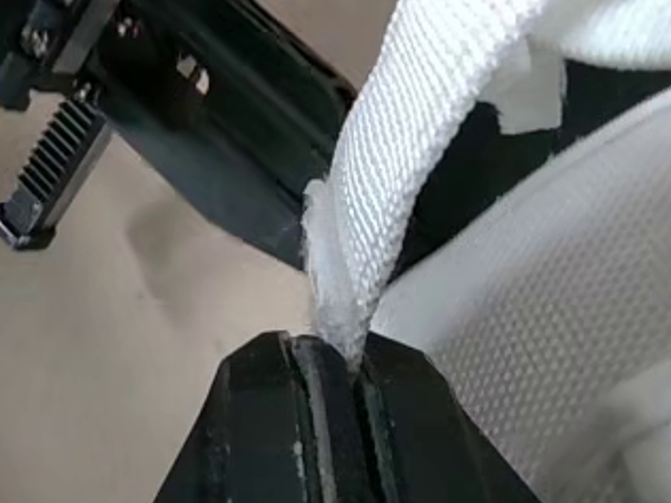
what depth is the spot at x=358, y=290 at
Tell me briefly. Looks like 9.2 cm.
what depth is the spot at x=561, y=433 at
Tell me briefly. Looks like 9.0 cm.
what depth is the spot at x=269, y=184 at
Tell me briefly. Looks like 13.7 cm.
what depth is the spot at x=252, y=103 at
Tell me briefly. Looks like 13.8 cm.
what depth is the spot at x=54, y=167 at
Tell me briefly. Looks like 16.7 cm.
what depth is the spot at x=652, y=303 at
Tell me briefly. Looks like 9.4 cm.
